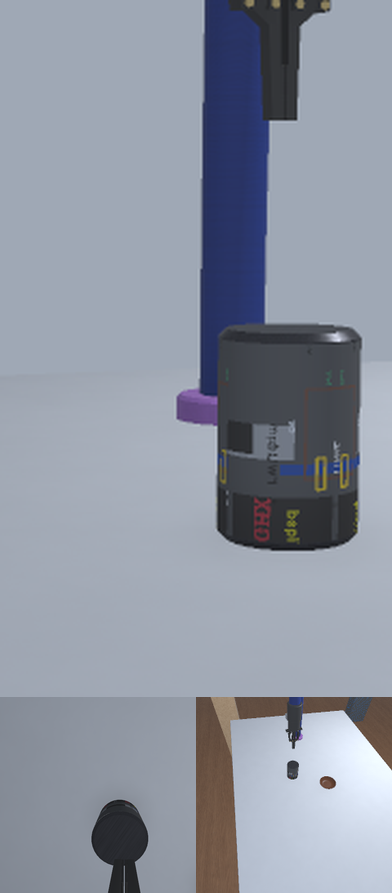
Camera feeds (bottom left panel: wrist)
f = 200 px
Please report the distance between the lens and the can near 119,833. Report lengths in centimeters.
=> 25.1 centimeters.
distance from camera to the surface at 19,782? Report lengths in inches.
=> 14.6 inches.
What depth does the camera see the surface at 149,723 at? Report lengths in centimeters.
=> 33.4 centimeters.
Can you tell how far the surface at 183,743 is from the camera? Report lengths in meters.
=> 0.332 meters.
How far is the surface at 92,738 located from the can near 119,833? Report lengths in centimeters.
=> 17.9 centimeters.
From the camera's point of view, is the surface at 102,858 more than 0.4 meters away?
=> No.
